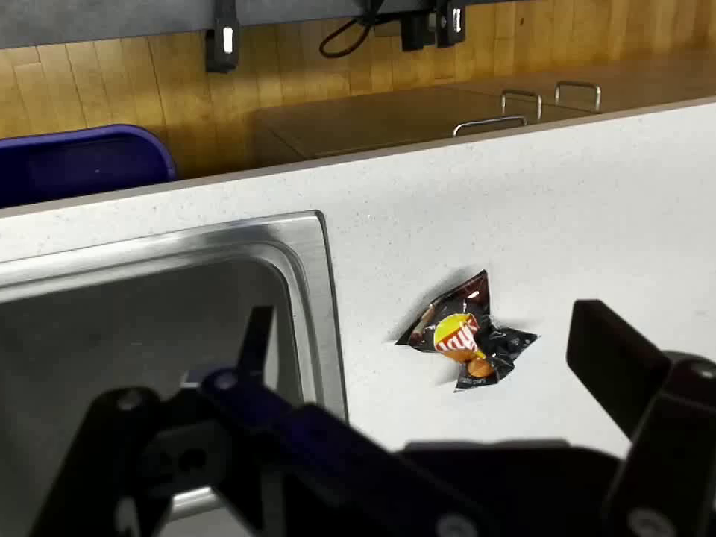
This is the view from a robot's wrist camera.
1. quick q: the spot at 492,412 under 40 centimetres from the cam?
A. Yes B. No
B
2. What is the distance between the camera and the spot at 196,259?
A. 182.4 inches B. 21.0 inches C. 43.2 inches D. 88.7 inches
B
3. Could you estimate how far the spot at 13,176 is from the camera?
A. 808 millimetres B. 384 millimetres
A
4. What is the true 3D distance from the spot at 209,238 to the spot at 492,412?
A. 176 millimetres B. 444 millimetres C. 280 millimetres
B
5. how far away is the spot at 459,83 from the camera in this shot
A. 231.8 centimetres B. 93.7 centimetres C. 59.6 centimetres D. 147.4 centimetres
D
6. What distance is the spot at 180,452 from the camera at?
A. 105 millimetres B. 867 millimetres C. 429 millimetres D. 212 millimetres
A
